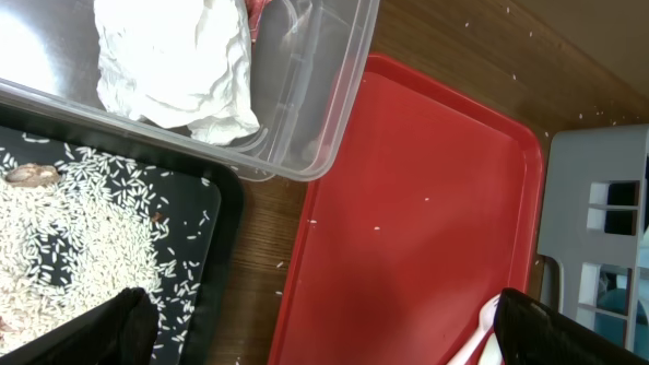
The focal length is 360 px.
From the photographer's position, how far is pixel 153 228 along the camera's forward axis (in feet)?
0.845

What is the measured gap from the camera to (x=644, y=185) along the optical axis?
0.372 metres

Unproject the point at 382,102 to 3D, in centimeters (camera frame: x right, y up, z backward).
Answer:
(5.7, 7.9, -34.8)

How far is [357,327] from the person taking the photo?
330mm

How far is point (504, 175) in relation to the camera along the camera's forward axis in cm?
42.2

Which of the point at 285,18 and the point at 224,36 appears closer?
the point at 224,36

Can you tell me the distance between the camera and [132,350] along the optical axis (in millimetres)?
85

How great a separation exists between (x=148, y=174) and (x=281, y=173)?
0.390 ft

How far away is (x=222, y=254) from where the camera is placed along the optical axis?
0.272m

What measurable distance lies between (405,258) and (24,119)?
32.3 centimetres

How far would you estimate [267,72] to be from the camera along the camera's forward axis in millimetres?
296

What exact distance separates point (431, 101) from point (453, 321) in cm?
23.8

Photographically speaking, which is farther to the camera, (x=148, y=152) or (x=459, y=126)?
(x=459, y=126)

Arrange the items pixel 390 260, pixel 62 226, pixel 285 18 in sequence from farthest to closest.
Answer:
pixel 390 260 > pixel 285 18 > pixel 62 226

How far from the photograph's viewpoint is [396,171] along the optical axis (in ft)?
1.156

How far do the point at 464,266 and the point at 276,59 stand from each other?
0.291 m

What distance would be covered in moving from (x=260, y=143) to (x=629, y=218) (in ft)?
1.304

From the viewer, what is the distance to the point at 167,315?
10.26 inches

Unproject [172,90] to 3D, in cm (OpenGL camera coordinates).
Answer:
(-10.1, 6.1, -23.4)

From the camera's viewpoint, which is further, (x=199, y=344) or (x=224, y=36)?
(x=199, y=344)

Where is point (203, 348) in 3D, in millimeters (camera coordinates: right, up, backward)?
(-90, -123, -263)

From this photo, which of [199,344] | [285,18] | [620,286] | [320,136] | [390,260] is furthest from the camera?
[620,286]

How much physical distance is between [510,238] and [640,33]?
326 millimetres
